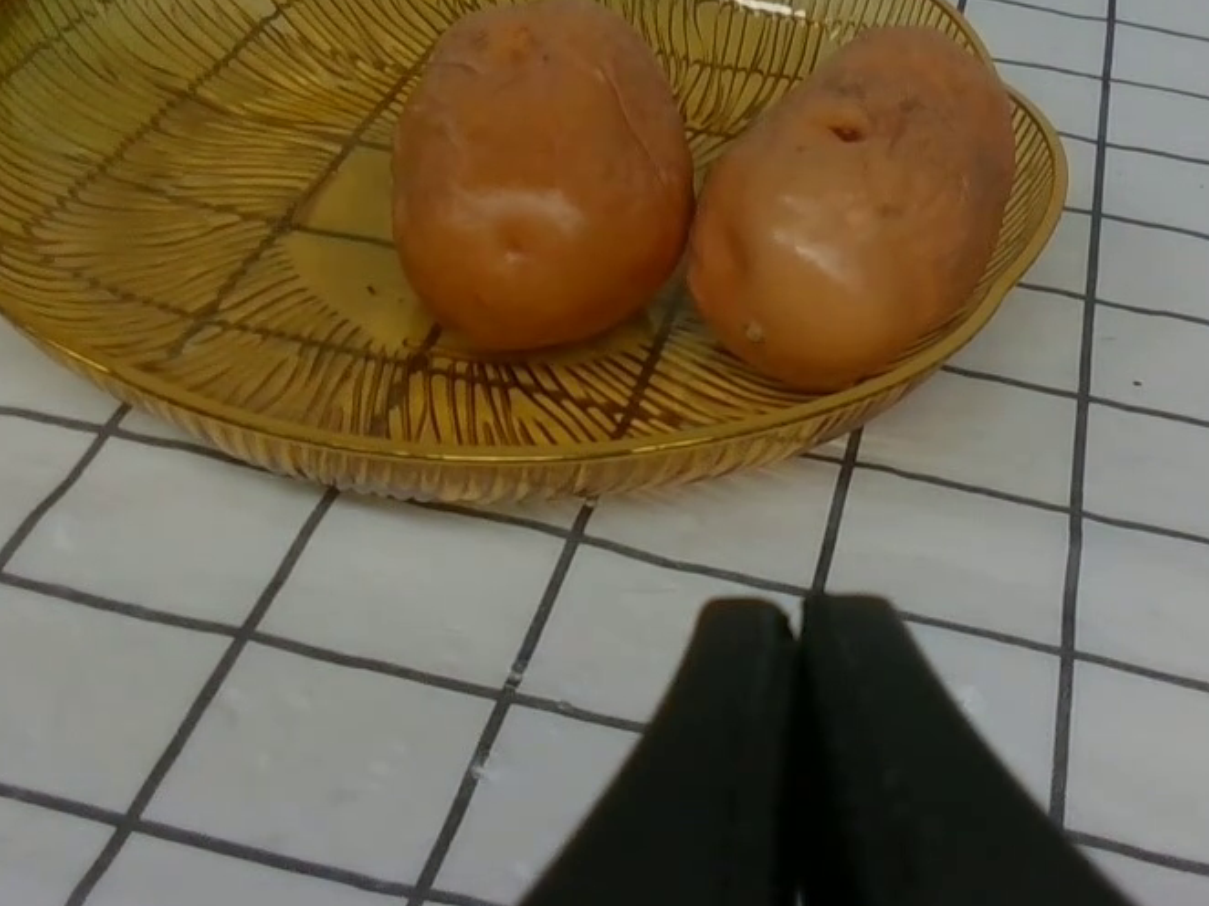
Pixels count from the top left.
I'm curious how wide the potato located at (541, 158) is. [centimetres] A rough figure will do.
Around 6 cm across.
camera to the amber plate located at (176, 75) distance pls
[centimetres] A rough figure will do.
Close to 42 cm.
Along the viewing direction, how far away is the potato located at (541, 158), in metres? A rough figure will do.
The potato located at (541, 158) sits about 0.33 m away.
